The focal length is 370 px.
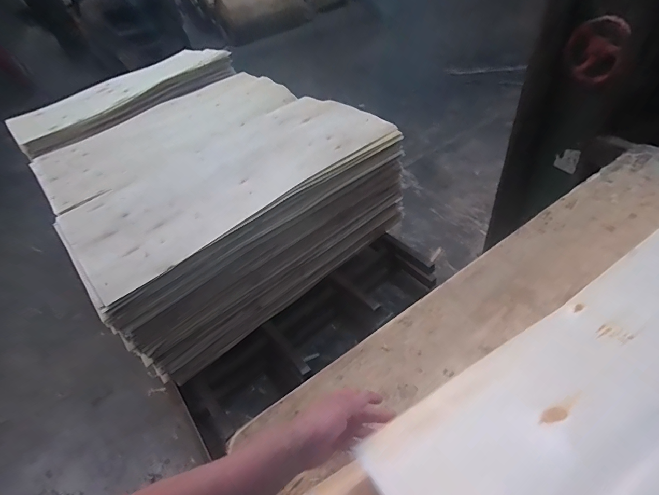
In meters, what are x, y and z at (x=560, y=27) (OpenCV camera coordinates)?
(0.628, -0.596, 0.996)

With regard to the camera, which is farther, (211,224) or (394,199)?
(394,199)

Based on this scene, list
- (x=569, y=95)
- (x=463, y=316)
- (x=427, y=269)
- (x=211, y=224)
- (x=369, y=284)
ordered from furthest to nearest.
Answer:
1. (x=369, y=284)
2. (x=427, y=269)
3. (x=211, y=224)
4. (x=569, y=95)
5. (x=463, y=316)

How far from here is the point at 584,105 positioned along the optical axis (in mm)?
1085

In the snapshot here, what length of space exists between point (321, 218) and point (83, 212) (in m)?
0.925

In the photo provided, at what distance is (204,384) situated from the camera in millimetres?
1556

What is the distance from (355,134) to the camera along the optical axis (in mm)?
1598

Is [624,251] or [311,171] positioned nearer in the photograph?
[624,251]

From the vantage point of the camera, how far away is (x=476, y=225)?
2.173m

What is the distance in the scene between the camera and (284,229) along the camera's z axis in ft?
4.468

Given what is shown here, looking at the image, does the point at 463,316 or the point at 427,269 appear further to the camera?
the point at 427,269

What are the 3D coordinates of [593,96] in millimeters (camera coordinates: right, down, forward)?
(757, -433, 1052)

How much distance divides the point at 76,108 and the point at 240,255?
1.818 m

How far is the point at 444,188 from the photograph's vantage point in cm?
246.8

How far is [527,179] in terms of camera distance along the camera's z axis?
4.380ft

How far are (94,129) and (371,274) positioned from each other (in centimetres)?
164.5

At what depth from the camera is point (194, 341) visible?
1298mm

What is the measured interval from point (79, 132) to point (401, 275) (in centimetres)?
186.1

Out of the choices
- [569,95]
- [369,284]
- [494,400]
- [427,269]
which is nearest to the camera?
[494,400]

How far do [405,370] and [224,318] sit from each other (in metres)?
0.861

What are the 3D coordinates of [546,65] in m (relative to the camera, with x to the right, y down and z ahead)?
(0.633, -0.530, 1.071)

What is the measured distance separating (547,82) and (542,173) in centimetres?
32.4

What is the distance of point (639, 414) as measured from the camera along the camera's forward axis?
455mm
